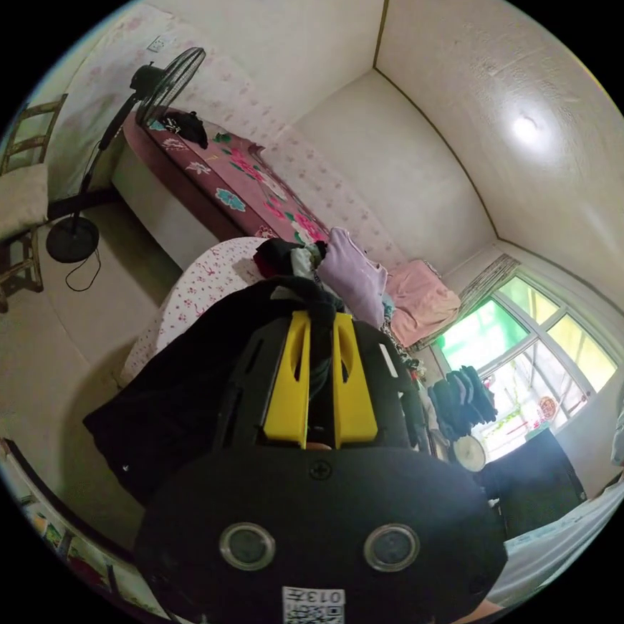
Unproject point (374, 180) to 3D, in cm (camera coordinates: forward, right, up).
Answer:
(233.2, 83.2, 181.2)

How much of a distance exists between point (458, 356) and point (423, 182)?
2395 millimetres

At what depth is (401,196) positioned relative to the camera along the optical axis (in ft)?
7.807

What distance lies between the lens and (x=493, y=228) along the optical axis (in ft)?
7.404

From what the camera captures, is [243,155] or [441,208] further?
[441,208]

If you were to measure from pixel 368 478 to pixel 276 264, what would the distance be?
0.546 metres

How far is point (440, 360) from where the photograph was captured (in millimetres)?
2046

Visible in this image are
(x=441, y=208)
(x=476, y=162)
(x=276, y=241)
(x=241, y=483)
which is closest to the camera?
(x=241, y=483)

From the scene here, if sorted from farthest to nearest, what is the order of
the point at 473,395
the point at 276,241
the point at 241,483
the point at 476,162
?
the point at 476,162 > the point at 473,395 > the point at 276,241 > the point at 241,483

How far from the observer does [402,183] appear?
89.42 inches

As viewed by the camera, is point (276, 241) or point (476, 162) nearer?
point (276, 241)

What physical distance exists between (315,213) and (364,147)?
1153 mm

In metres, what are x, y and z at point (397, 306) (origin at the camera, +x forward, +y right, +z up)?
(2.314, 1.048, 0.074)

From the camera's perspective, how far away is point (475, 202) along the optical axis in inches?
83.95

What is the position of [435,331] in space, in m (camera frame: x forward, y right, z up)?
(2.170, 1.505, -0.233)

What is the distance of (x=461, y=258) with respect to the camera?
8.734 feet

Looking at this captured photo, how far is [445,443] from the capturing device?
98.3 centimetres

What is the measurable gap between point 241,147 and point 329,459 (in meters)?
2.711

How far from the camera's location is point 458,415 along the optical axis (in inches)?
36.57

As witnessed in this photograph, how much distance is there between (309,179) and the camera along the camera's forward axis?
242.2 centimetres

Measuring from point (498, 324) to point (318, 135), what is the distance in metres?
3.400

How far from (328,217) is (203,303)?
2.672 metres

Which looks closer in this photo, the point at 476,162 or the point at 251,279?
the point at 251,279
